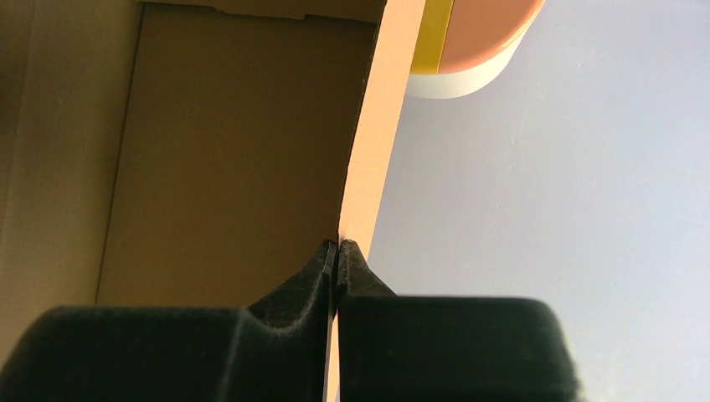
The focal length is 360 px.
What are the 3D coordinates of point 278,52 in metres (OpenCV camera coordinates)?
(-0.044, -0.087, 0.205)

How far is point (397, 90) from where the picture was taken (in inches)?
7.57

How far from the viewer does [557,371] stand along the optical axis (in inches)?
1.16

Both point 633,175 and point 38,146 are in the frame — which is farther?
point 633,175

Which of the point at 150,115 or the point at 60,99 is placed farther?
the point at 150,115

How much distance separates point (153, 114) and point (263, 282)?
128 millimetres

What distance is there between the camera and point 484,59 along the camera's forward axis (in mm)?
331

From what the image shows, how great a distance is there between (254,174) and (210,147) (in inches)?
1.33

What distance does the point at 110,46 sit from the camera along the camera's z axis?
0.695 ft

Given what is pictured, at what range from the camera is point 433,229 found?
61.0cm

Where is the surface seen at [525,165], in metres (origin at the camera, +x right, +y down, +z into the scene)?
(0.257, -0.060, 0.548)

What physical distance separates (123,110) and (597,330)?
69.0cm

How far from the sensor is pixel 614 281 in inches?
21.82

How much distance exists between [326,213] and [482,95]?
434 mm

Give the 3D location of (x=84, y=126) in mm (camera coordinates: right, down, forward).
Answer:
(-159, -46, 210)

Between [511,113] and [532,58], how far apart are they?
79 mm

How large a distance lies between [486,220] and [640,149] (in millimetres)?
232

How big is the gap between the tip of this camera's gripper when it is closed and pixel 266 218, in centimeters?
7.3

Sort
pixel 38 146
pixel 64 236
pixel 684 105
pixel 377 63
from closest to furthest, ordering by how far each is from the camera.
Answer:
pixel 377 63, pixel 38 146, pixel 64 236, pixel 684 105

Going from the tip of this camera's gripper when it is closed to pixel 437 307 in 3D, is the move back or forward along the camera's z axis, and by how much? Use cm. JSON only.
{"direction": "back", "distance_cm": 11.5}

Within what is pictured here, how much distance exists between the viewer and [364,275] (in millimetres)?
101

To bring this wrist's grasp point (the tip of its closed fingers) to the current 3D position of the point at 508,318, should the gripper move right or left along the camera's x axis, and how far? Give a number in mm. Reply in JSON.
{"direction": "right", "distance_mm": 22}

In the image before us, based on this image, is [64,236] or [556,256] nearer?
[64,236]

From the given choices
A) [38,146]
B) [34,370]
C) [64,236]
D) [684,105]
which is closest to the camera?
[34,370]

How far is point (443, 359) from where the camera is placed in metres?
0.030

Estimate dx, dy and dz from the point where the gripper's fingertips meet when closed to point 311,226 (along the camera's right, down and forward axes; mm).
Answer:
(-16, -6, 50)

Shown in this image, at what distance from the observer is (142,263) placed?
0.232 metres
